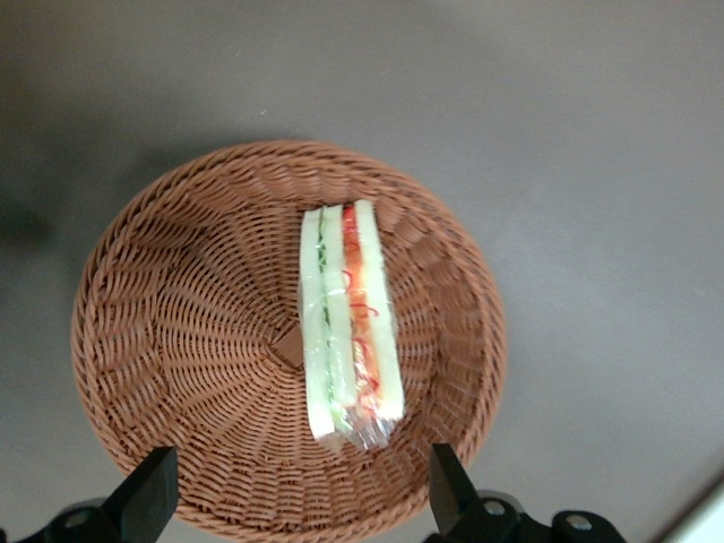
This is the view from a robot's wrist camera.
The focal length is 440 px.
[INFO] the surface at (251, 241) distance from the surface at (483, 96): 7.9 inches.
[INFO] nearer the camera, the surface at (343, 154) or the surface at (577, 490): The surface at (343, 154).
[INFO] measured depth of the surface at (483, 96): 12.6 inches.
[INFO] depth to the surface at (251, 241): 12.6 inches.
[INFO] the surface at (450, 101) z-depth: 12.6 inches.
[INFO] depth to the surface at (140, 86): 12.2 inches.
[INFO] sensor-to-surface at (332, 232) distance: 11.2 inches.
